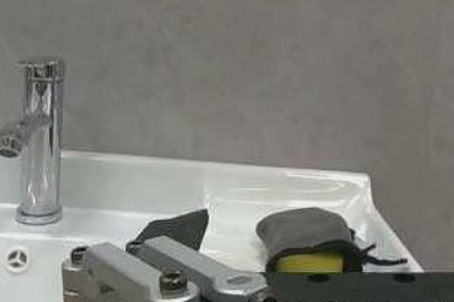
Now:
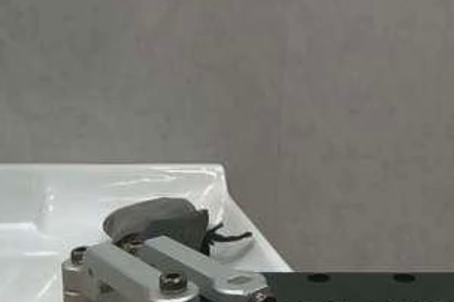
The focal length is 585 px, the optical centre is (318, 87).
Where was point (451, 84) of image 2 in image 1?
out of view
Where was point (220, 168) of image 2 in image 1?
[366, 178]
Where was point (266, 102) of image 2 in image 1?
[415, 114]
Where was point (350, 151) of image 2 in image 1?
out of view
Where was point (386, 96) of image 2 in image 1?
out of view
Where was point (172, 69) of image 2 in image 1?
[325, 77]
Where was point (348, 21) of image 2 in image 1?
out of view
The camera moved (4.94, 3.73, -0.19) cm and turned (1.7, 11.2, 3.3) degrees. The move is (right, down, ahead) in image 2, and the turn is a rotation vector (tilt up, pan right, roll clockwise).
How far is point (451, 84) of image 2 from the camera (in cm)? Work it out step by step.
In image 1: out of view, so can't triangulate
Depth ≈ 91.6 cm
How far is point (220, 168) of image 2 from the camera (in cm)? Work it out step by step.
In image 1: (366, 178)
Lens distortion: small
Without the rotation = (366, 178) rotated by (-1.7, -11.2, -3.3) degrees = (257, 197)
Parallax in x = 257 − 220 = 37 px
Pixels from centre = 257 − 318 = -61 px
Depth = (focal length × move right − pixels from centre × move ahead) / parallax = (585 × 4.94 − (-61) × (-0.19)) / 37 = (2889.9 − 11.59) / 37 = 2878.31 / 37 = 77.8 cm
